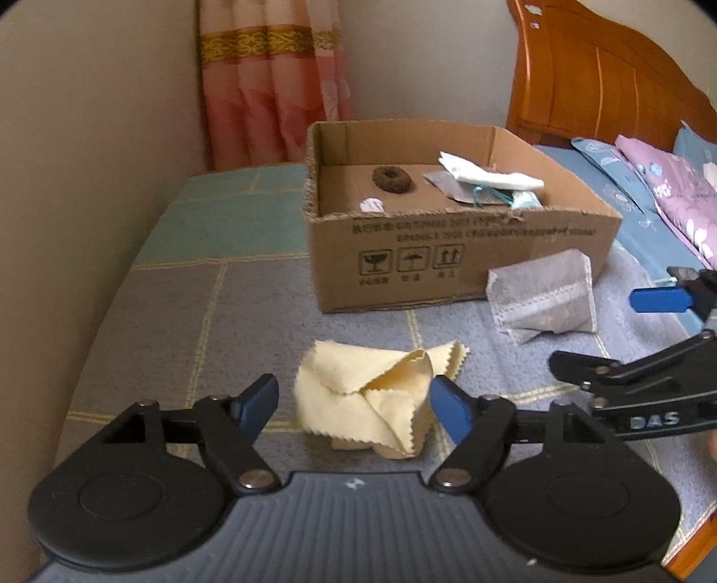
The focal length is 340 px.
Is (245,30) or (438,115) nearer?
(245,30)

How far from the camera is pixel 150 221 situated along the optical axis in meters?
0.36

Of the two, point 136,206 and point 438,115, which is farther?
point 438,115

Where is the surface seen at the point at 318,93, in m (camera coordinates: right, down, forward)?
(-0.076, -0.440, 0.606)

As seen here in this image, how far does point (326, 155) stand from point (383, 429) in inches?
13.45

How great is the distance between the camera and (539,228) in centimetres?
20.2

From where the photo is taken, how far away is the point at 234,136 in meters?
0.60

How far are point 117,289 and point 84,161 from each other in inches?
5.22

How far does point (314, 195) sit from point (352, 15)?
38.32 inches

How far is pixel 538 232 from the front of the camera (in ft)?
0.67

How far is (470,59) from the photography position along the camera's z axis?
87.3cm

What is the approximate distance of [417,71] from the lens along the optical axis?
2.951 ft

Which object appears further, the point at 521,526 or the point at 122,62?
the point at 122,62

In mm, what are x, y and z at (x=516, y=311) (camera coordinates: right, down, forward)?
(115, 7, 217)

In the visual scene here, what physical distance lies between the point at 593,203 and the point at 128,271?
1.524ft

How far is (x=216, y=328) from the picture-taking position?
0.23 metres

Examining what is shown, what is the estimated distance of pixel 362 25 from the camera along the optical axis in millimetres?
773

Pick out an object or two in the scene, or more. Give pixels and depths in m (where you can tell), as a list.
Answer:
- wooden headboard (605, 81)
- brown ring-shaped scrunchie (389, 178)
- pink curtain (268, 90): 0.562 m
- crumpled pale yellow cloth (368, 399)
- white cloth (489, 175): 0.293 m
- box (448, 251): 0.208 m
